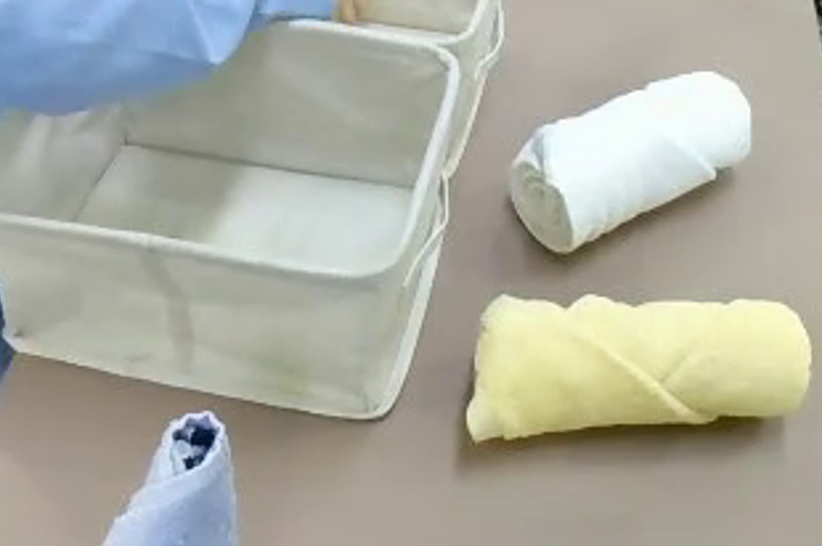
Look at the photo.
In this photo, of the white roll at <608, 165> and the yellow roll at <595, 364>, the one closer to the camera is the yellow roll.
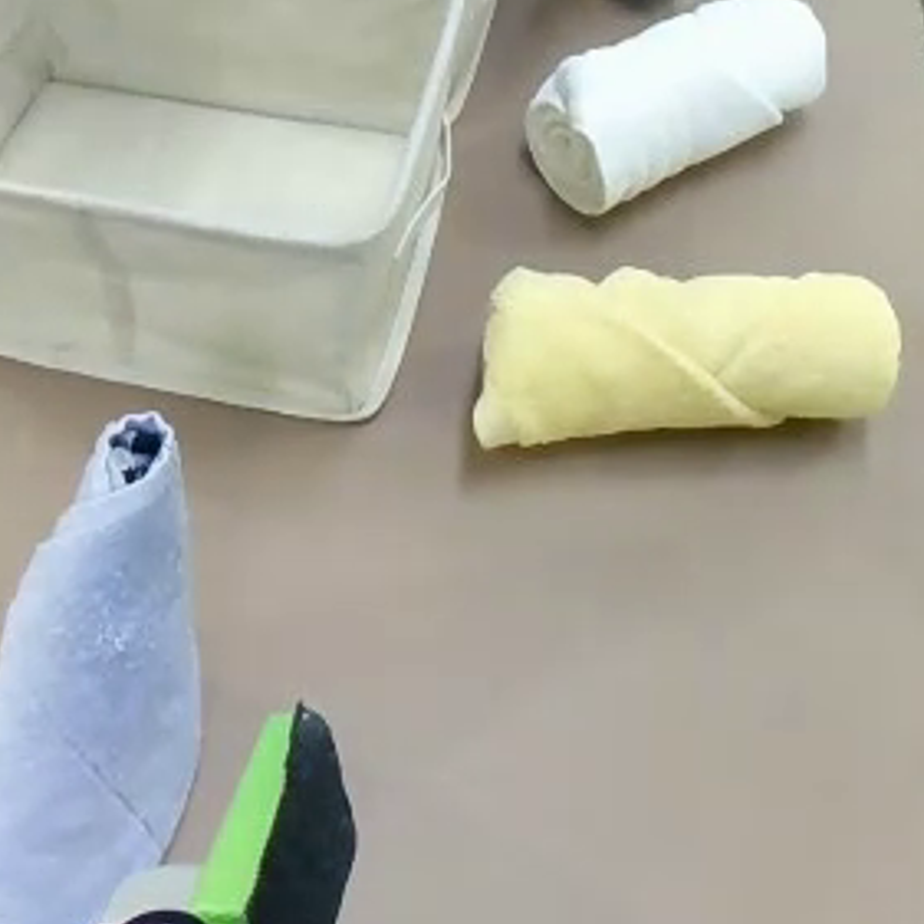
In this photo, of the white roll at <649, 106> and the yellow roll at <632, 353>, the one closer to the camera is the yellow roll.
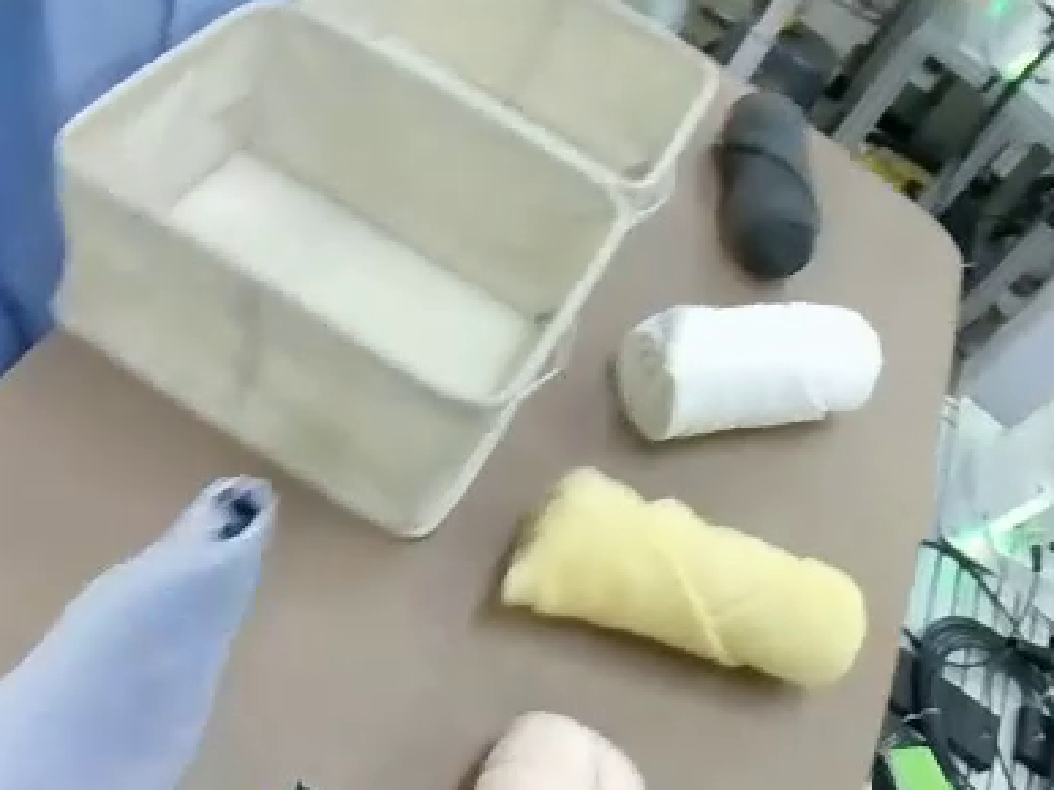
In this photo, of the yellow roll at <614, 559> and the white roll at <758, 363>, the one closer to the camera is the yellow roll.
